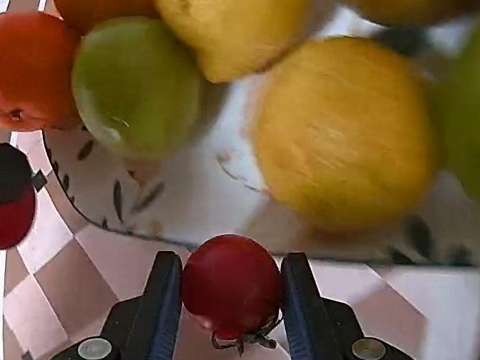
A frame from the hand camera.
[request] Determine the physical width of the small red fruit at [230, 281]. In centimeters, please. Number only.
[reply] 2.5
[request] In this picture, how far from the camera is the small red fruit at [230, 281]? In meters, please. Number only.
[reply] 0.108
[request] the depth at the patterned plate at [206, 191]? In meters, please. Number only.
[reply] 0.183
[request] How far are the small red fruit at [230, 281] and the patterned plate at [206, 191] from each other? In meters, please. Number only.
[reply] 0.077
